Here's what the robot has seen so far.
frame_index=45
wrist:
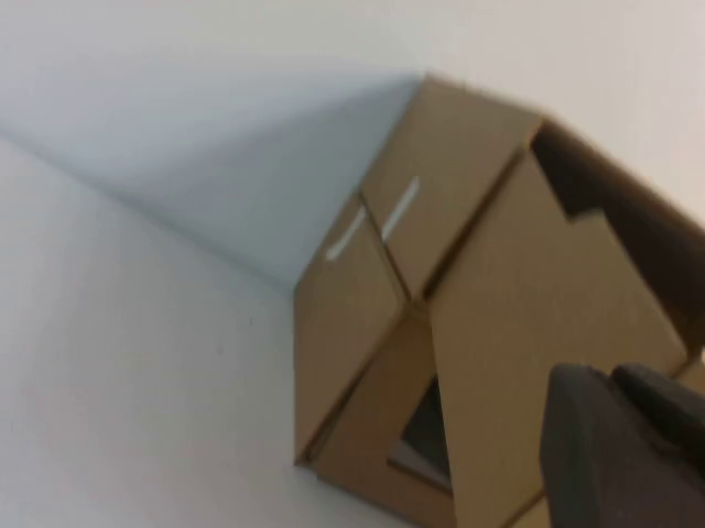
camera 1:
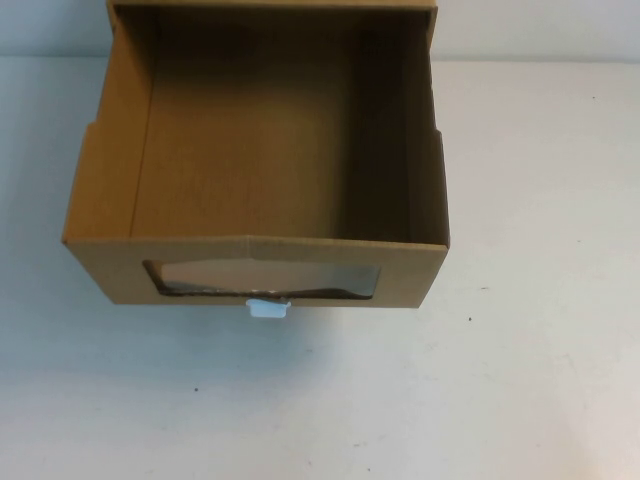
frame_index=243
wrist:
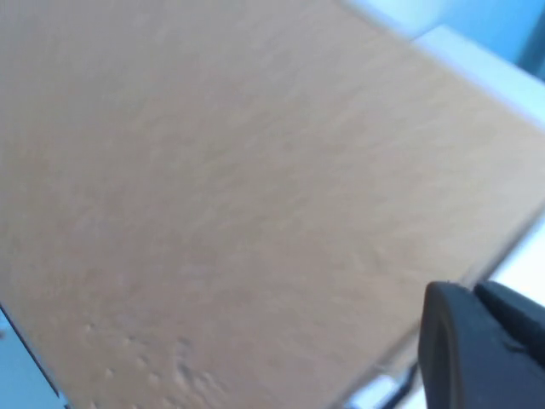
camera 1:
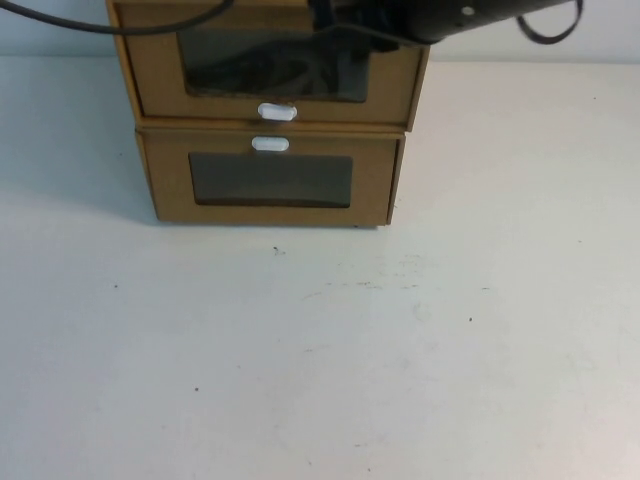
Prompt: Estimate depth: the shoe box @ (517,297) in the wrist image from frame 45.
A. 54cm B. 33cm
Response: B.

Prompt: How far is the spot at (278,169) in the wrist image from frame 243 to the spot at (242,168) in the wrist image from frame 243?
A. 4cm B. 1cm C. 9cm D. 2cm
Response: D.

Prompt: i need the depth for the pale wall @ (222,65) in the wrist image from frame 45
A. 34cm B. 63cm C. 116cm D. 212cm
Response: B.

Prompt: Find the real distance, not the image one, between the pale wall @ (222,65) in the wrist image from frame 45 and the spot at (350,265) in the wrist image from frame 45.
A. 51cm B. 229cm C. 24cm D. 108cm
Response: C.

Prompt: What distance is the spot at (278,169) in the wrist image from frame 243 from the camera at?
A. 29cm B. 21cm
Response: A.

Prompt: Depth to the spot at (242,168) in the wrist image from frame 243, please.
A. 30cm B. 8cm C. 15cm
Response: A.

